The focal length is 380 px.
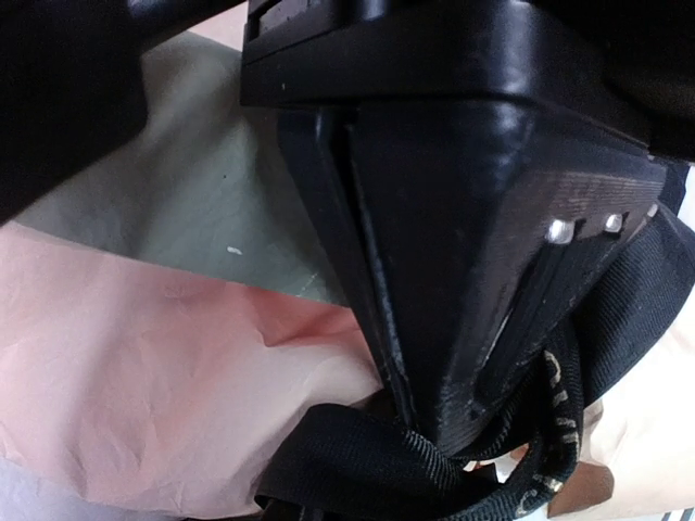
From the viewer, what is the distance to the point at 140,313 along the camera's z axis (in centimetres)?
12.3

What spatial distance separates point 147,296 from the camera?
12.3cm

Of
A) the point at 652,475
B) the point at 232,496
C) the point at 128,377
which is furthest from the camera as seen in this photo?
the point at 128,377

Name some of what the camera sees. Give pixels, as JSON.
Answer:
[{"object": "green sheet", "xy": [184, 183]}]

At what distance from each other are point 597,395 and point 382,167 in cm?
7.4

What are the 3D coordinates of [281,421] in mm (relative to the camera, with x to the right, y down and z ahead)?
(-18, 43, 96)

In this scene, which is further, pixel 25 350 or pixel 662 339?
pixel 25 350

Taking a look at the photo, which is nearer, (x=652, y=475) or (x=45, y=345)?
(x=652, y=475)

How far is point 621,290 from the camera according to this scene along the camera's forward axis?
0.07 metres

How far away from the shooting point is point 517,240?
37 millimetres

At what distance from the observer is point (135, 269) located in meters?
0.12

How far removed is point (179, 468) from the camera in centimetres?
10.0

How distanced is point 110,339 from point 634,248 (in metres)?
0.16

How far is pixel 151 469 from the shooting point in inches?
4.02

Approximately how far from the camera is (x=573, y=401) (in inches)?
2.71

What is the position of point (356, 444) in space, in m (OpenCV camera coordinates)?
(0.002, 0.039, 0.076)

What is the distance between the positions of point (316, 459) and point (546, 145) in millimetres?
74
